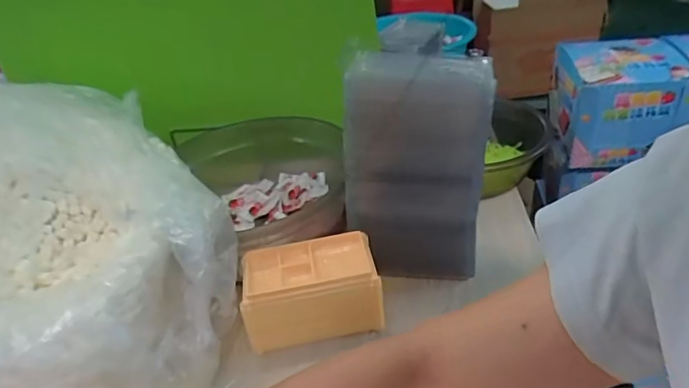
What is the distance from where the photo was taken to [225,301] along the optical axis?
496 mm

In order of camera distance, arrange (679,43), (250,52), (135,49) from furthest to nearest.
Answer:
(679,43) > (135,49) > (250,52)

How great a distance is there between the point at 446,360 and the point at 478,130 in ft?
0.793

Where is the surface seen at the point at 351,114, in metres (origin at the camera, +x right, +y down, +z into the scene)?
(0.007, -0.079, 0.496)

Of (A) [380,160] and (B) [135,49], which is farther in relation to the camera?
(B) [135,49]

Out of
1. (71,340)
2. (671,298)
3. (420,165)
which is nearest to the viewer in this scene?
(671,298)

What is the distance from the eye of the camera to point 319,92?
2.211 feet

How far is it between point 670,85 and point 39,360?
2.601 feet

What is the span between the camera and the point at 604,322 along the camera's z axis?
0.853 ft

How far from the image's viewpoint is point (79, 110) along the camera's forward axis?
25.71 inches

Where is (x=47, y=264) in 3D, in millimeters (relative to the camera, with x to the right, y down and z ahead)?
(-331, 79, 560)

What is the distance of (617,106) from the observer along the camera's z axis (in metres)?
0.706

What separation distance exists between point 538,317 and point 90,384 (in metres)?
0.360

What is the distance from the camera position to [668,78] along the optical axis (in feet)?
2.254

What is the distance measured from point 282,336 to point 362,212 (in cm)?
15.7

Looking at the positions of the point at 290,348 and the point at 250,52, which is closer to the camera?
the point at 290,348

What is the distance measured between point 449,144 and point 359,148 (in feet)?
0.300

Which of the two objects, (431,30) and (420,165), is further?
(431,30)

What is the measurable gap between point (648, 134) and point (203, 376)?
0.667 metres

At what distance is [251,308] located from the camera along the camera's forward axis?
1.629 feet

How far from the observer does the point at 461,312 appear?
34.6 cm

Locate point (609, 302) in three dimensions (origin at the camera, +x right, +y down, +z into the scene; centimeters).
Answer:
(13.5, 5.5, 25.7)

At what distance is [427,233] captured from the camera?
0.556 metres
